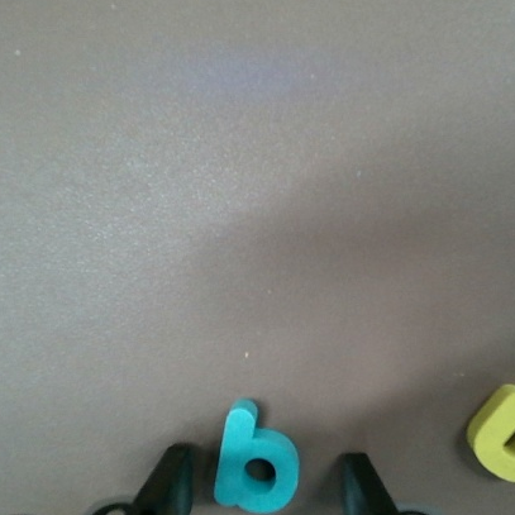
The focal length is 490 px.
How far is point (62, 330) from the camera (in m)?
0.151
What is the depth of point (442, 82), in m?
0.135
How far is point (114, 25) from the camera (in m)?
0.137
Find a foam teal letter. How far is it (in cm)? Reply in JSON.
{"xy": [244, 443], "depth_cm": 14.5}
